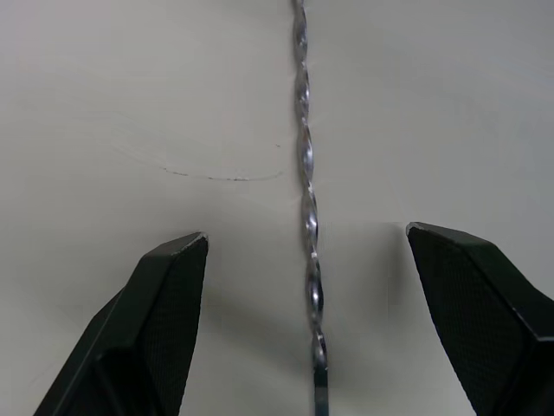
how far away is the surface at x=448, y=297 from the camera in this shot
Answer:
79 millimetres.
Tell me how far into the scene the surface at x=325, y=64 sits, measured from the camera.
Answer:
121 millimetres.
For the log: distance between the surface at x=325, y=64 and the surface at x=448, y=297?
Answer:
86 millimetres.
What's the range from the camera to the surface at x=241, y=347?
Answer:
101 millimetres.
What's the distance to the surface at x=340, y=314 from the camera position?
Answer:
105 millimetres.
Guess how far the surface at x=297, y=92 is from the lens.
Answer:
118 millimetres.
